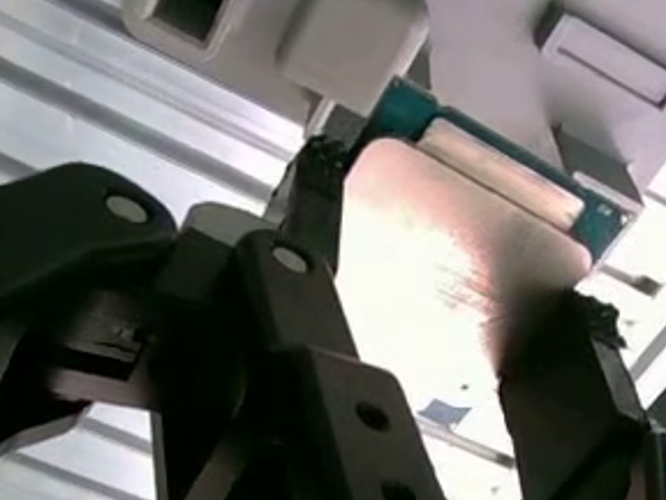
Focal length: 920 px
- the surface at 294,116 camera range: 37.8 centimeters.
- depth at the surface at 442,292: 15.2 centimeters.
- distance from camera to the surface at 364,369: 9.2 centimeters.
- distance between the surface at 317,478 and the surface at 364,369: 1.7 centimeters.
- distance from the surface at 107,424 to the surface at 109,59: 19.0 centimeters.
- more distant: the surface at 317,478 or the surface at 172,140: The surface at 172,140.
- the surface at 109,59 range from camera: 37.5 centimeters.
